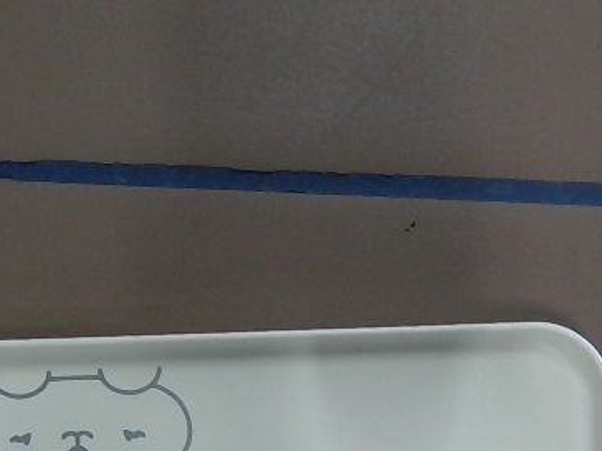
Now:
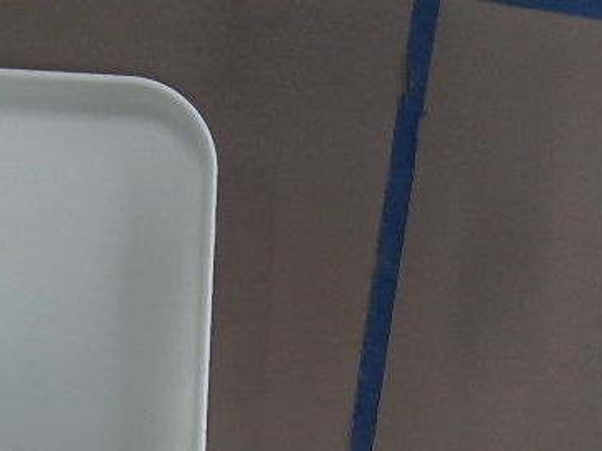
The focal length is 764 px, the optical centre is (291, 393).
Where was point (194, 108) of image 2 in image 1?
[581, 339]
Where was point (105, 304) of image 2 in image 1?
out of view
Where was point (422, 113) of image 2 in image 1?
out of view
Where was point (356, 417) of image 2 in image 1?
out of view
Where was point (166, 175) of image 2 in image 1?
[554, 398]
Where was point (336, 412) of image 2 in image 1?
out of view
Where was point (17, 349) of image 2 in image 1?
out of view
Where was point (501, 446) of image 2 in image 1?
out of view
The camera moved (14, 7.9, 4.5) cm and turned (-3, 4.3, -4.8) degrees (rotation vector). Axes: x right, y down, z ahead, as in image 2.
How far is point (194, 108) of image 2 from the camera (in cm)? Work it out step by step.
Match in image 1: (581, 339)
Lens distortion: small
With the camera's turn undone = (581, 339) rotated by (3, -4.3, 4.8) degrees = (523, 322)
Disparity in x = 523 − 194 = 329 px
Pixels from centre = 523 − 291 = 232 px
Depth = (focal length × move right − pixels from centre × move ahead) / disparity = (764 × 14 − 232 × 4.5) / 329 = (10696 − 1044) / 329 = 9652 / 329 = 29.3 cm
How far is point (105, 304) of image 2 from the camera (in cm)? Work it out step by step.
Match in image 1: out of view, so can't triangulate
Depth ≈ 30.5 cm
